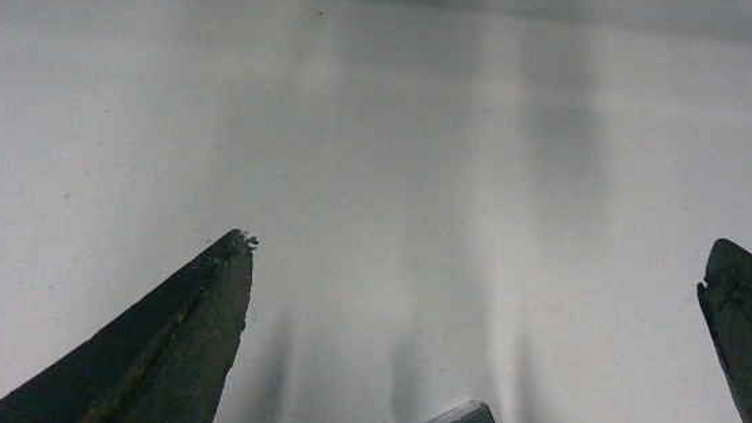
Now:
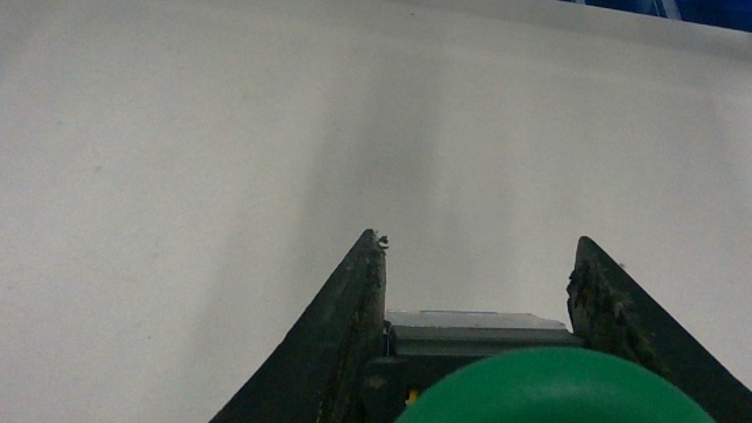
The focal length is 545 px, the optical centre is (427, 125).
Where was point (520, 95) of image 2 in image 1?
[480, 150]
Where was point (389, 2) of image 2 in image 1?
out of view
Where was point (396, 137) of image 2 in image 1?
[292, 250]
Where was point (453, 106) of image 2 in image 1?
[378, 181]
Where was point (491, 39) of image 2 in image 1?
[438, 50]
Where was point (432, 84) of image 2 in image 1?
[349, 144]
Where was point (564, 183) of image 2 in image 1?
[539, 306]
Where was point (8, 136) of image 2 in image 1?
out of view
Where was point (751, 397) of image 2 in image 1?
on the gripper
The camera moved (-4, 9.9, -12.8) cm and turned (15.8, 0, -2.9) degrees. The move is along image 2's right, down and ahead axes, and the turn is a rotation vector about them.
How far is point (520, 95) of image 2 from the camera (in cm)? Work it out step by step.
Same point in image 1: (480, 150)
Lens distortion: small
Without the rotation = (480, 150) rotated by (-15.8, 0, 2.9) degrees = (477, 309)
Shift in y = 309 - 95 = 214 px
Pixels from centre = 309 - 125 = 184 px
Depth = (focal length × move down - pixels from centre × move ahead) / shift = (545 × 9.9 - 184 × (-12.8)) / 214 = (5395.5 - (-2355.2)) / 214 = 7750.7 / 214 = 36.2 cm
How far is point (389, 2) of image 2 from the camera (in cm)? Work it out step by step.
Same point in image 1: out of view, so can't triangulate
Estimated depth ≈ 40.6 cm
